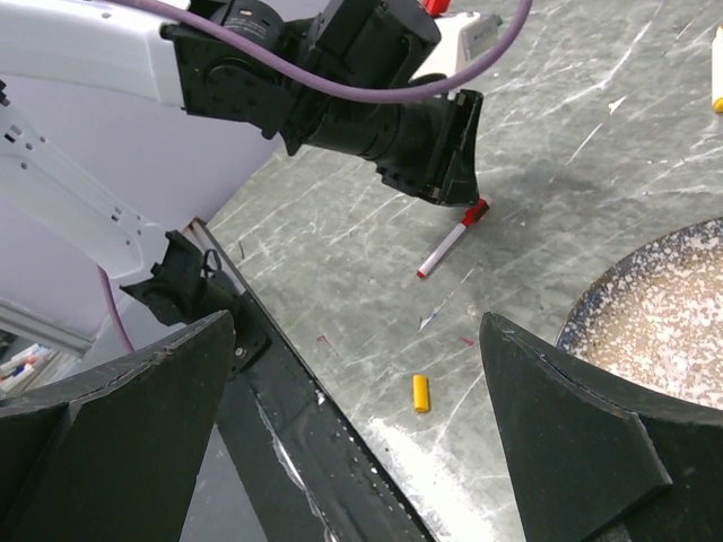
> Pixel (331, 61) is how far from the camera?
Depth: 28.1 centimetres.
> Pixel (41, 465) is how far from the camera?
Depth: 6.5 centimetres.
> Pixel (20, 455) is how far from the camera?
Depth: 6.1 centimetres.
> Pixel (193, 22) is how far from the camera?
Depth: 26.8 centimetres.
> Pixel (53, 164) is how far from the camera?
Depth: 39.1 centimetres.
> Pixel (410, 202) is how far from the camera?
Depth: 53.7 centimetres.
